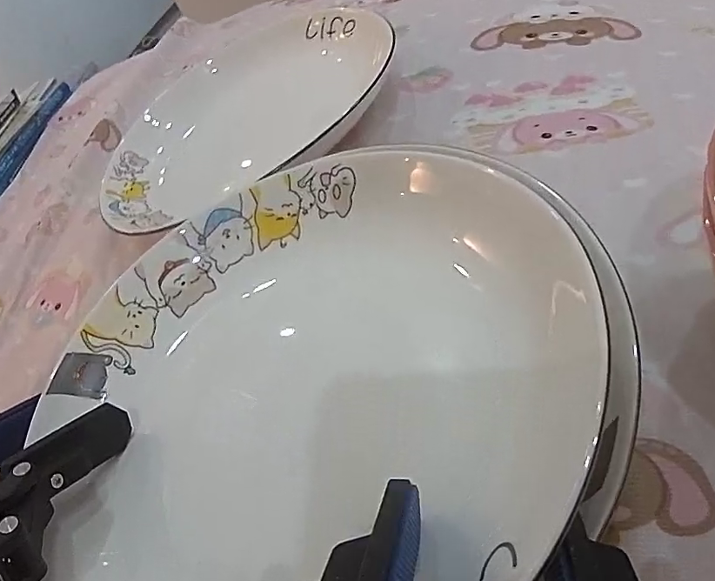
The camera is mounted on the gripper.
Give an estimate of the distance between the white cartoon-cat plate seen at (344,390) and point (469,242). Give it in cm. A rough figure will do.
6

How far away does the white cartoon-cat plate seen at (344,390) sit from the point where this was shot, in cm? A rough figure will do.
17

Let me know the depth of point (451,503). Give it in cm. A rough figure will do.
13

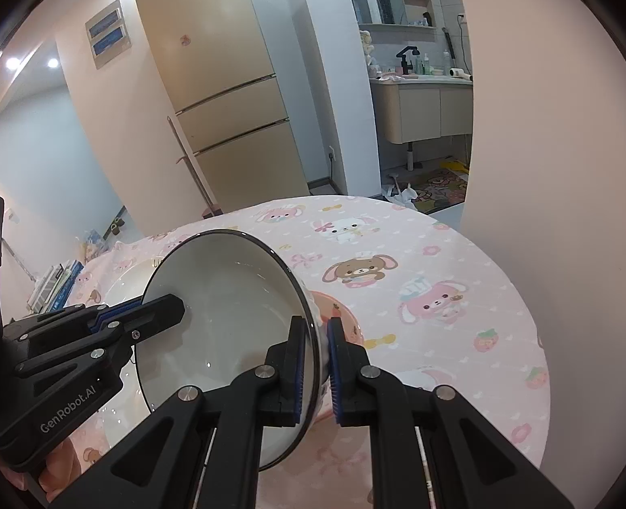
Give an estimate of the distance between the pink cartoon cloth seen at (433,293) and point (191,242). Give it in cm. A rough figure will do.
26

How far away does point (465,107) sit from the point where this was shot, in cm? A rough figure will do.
124

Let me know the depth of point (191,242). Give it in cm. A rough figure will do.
12

